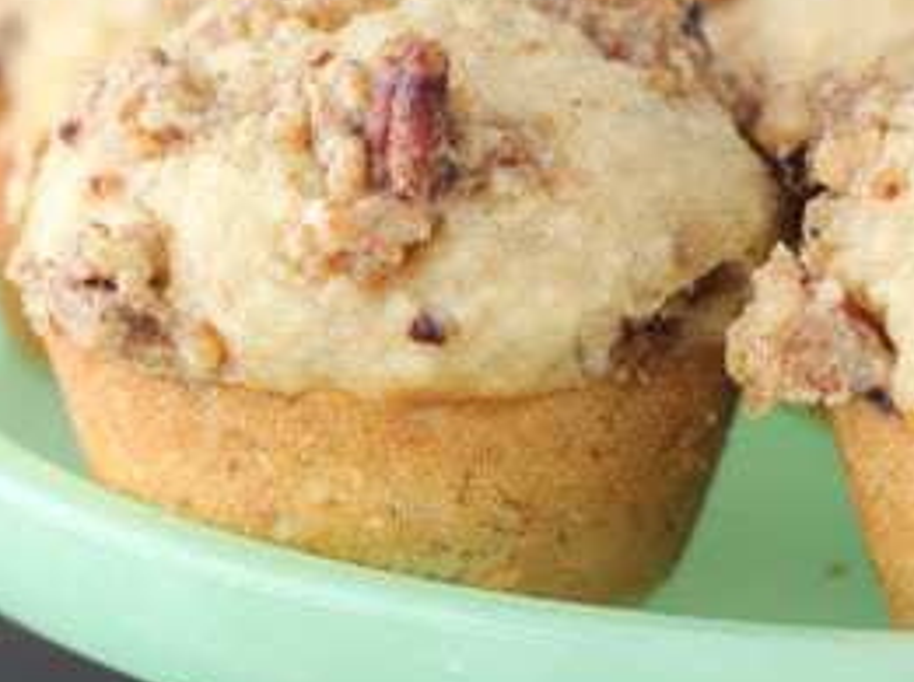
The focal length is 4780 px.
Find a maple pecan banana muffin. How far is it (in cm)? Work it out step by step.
Pixel: (411, 267)
Endpoints: (26, 232), (733, 295)
Size in pixels = √((733 − 26)² + (295 − 232)²) = 710 px
Physical size ≈ 6.9 cm
Distance from the camera = focal length × physical size ÷ size in pixels = 4780 × 6.9 ÷ 710 = 46.5 cm
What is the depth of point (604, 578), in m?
0.481
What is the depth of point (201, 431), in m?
0.470
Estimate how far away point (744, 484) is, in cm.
52.9
